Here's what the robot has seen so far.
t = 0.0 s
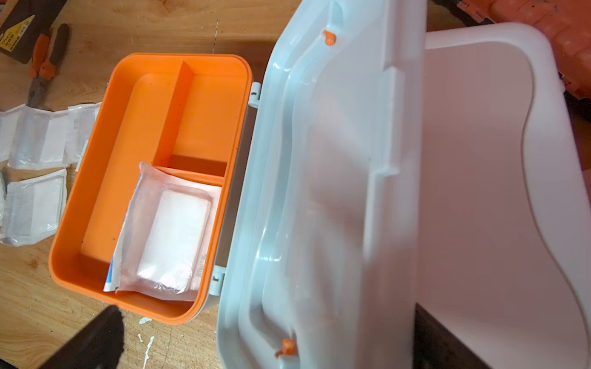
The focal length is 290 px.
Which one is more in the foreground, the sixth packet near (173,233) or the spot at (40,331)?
sixth packet near (173,233)

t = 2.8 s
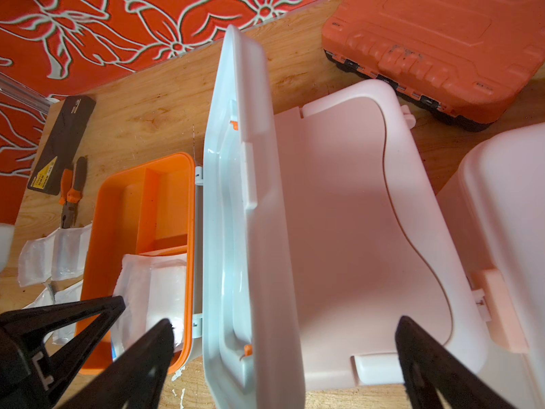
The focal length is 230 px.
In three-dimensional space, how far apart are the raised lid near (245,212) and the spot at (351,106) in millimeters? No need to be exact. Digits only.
140

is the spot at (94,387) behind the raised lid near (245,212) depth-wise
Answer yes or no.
no

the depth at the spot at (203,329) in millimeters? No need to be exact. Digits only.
222

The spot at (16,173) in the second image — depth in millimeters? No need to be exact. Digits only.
680

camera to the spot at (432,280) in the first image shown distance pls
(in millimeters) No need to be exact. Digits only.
173

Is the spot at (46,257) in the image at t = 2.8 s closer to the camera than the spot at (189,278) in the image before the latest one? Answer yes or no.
no

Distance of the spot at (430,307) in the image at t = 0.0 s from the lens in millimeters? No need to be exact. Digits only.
171

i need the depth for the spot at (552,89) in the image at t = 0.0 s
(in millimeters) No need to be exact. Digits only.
182

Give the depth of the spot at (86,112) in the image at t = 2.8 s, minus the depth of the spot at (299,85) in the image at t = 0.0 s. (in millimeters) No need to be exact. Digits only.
420

